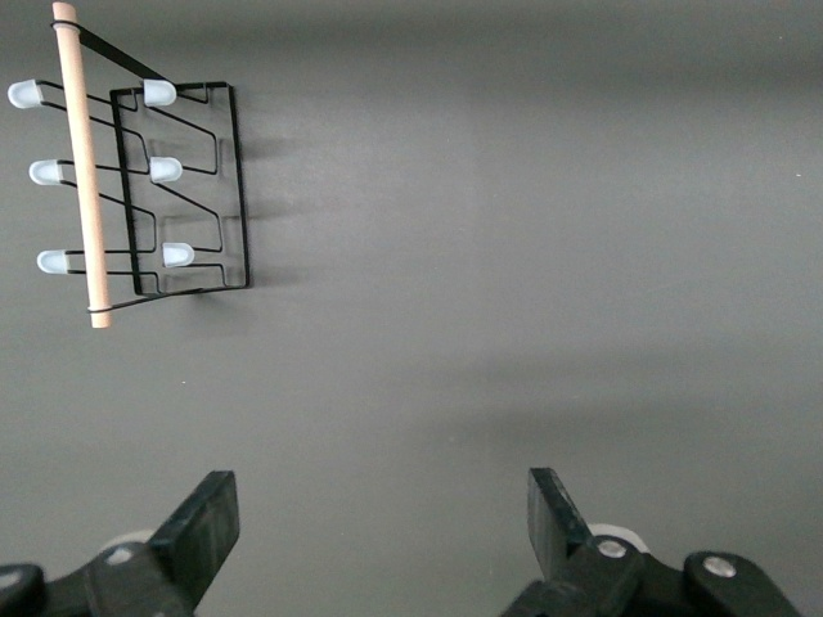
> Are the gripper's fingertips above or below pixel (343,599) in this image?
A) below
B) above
B) above
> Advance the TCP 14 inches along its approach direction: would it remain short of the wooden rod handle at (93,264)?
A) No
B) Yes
A) No
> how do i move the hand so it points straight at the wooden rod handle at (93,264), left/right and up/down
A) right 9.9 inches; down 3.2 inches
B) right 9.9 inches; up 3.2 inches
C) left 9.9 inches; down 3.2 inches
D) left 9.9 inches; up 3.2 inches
D) left 9.9 inches; up 3.2 inches
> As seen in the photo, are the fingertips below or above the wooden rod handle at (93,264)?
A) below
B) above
A) below
